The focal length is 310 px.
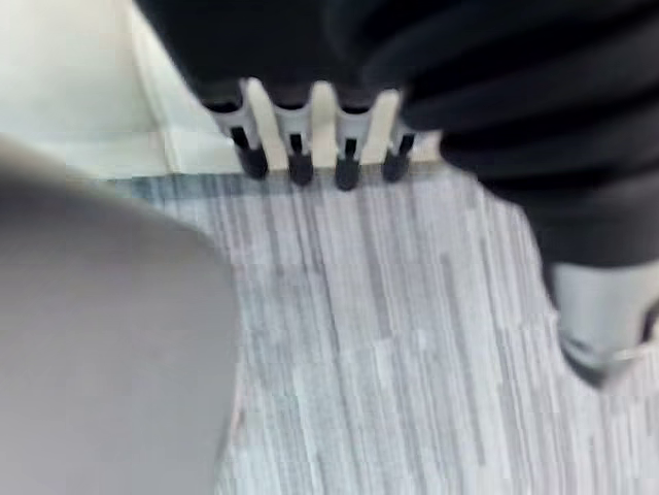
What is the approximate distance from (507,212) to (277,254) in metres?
0.647

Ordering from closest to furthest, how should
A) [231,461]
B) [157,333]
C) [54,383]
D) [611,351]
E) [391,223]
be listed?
[54,383] → [157,333] → [611,351] → [231,461] → [391,223]

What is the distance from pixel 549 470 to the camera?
2.780 feet

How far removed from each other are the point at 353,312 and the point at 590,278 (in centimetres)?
52.8

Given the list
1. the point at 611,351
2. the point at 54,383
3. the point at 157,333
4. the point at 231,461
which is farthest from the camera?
the point at 231,461

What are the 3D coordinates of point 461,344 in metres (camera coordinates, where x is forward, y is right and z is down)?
(0.784, 0.311, 0.219)

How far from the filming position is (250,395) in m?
0.602

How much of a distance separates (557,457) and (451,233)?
694 millimetres

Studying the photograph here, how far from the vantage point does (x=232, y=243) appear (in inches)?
23.77

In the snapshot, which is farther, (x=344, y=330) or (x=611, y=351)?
(x=344, y=330)

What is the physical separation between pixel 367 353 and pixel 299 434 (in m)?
0.212

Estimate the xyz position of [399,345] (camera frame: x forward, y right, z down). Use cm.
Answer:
(72.1, 14.1, 20.5)

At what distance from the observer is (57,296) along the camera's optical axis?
0.424 feet

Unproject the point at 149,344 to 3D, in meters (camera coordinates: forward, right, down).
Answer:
(0.165, -0.099, 0.046)

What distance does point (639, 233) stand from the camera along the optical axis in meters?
0.151

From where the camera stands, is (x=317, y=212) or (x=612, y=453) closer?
(x=317, y=212)

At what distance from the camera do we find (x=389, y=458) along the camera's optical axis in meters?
0.695

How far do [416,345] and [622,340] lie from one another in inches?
21.66

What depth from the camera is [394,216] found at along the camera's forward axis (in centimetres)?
73.7

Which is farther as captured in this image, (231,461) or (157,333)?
(231,461)

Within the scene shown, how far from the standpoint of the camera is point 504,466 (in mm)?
799

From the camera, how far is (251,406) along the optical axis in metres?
0.602

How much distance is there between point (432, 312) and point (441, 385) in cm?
17.4
